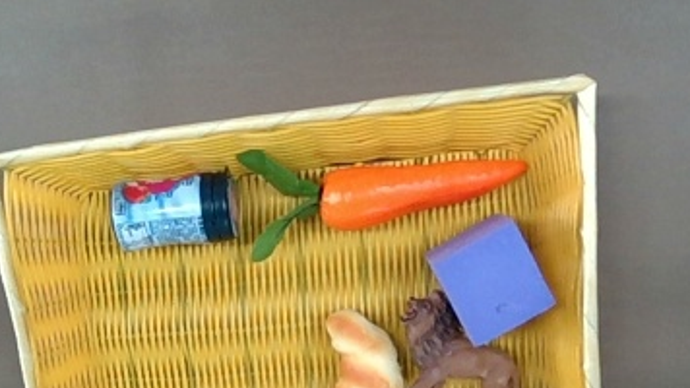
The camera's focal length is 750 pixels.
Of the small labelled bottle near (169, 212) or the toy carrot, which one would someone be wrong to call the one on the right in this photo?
The small labelled bottle

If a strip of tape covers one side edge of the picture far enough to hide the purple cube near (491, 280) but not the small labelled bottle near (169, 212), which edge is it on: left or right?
Right

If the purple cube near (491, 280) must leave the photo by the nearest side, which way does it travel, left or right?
Right

